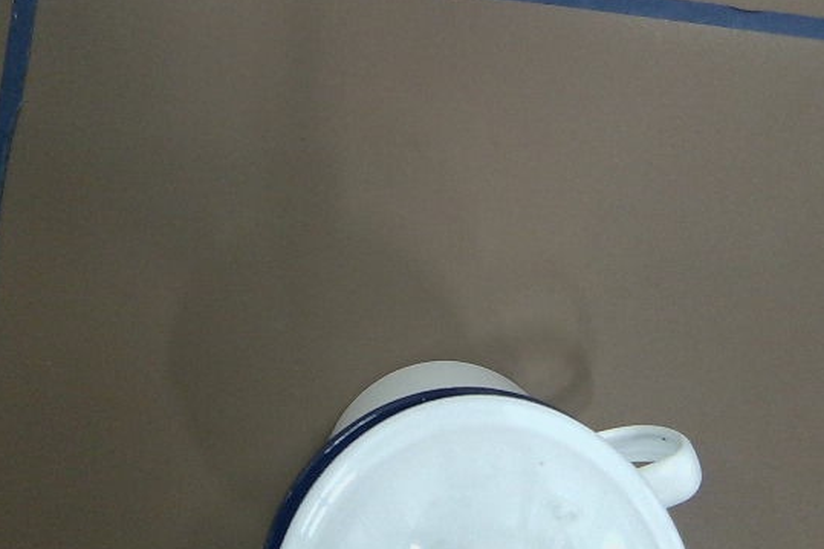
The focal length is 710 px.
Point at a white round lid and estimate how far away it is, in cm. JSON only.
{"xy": [468, 485], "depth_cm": 17.6}
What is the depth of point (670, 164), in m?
0.302
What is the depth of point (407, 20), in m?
0.300
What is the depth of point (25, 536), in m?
0.282
